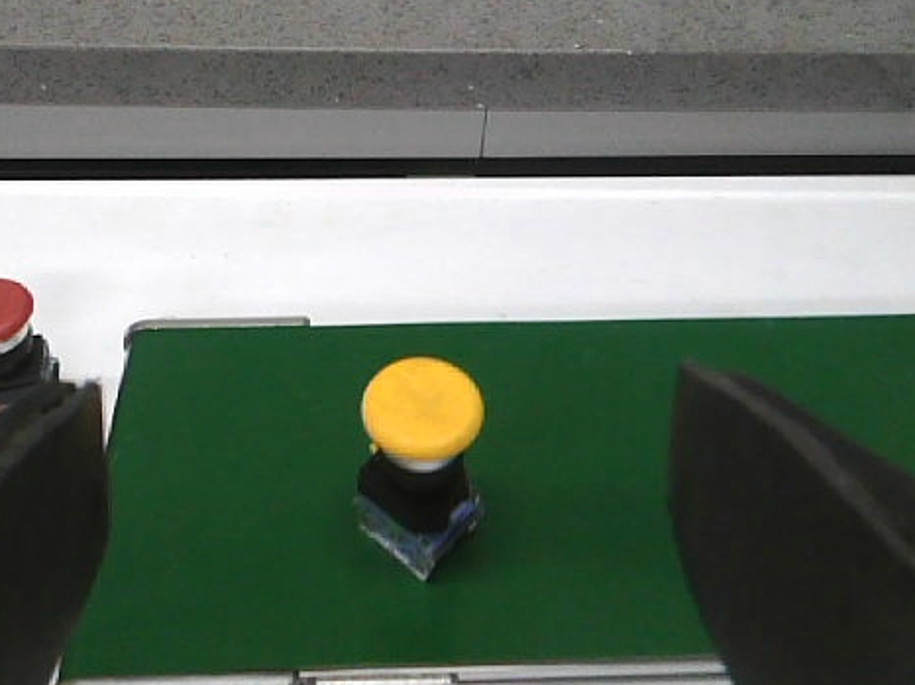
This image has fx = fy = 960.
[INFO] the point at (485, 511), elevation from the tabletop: 6.9 cm
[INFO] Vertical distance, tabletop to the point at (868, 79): 7.4 cm
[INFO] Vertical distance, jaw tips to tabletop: 28.7 cm
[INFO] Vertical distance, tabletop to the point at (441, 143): 1.9 cm
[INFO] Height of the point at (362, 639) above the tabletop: 7.0 cm
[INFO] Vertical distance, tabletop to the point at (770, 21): 9.4 cm
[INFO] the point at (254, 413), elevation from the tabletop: 6.7 cm
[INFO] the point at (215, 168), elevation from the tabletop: 0.0 cm
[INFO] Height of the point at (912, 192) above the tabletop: 0.0 cm
